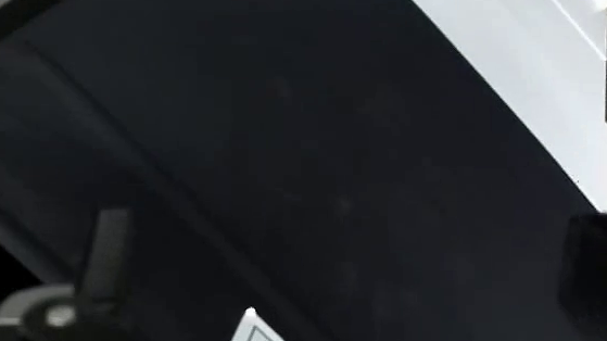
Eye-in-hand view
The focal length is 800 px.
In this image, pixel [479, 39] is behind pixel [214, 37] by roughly 0.315 m.
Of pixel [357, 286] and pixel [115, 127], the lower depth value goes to pixel [115, 127].
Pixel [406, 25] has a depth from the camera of 0.464 m.
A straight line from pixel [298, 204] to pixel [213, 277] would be 0.064 m long.
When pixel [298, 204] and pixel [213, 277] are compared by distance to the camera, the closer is pixel [213, 277].
